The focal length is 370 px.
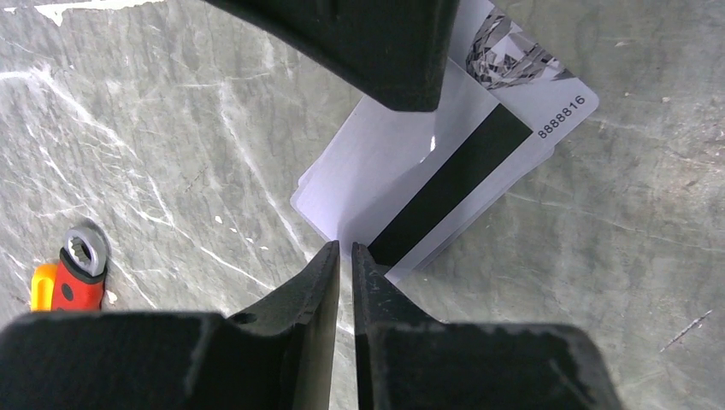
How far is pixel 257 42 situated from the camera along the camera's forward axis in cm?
14.6

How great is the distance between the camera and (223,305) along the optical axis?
0.686ft

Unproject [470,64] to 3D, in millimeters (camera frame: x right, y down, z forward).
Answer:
(35, -45, 116)

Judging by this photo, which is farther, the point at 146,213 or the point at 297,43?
the point at 146,213

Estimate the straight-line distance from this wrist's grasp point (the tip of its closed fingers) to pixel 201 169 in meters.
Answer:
0.088

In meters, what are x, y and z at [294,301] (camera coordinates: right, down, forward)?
(-0.016, 0.022, 0.087)

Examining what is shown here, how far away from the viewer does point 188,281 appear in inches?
8.47

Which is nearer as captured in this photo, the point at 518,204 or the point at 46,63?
the point at 518,204

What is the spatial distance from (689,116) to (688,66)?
13mm

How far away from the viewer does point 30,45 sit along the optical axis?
0.670 feet

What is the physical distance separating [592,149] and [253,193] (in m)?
0.136

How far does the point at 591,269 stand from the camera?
12.3 centimetres

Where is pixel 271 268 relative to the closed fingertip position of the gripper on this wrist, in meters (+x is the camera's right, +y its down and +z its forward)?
(-0.039, 0.013, 0.034)

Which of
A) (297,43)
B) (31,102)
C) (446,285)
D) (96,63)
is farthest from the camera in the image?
(31,102)

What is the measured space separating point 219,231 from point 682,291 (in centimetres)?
19.1

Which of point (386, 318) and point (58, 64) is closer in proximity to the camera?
point (386, 318)

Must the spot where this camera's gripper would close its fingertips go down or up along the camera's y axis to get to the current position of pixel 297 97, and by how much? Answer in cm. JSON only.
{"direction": "up", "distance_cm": 6.1}

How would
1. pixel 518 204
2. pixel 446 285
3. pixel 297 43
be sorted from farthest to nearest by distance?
pixel 446 285
pixel 518 204
pixel 297 43

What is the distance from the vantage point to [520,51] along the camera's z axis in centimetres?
11.0

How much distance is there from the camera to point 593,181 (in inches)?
4.48

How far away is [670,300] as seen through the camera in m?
0.116

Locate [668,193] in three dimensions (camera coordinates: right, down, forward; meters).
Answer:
(0.090, -0.004, 0.107)

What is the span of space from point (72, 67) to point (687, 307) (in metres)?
0.291

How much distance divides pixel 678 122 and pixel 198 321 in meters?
0.128

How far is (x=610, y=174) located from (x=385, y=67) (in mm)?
80

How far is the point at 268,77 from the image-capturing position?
0.149 meters

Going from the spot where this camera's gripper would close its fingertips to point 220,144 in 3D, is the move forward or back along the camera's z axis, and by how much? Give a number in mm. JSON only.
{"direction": "forward", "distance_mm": 22}
